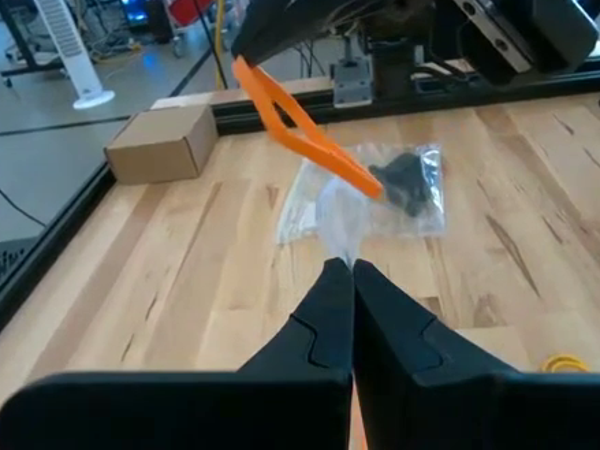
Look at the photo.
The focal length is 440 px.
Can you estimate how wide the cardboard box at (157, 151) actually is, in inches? Width-wise, the cardboard box at (157, 151) comes in at 5.2 inches.
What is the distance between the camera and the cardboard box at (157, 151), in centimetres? From the lens, the cardboard box at (157, 151) is about 51.5 centimetres away.
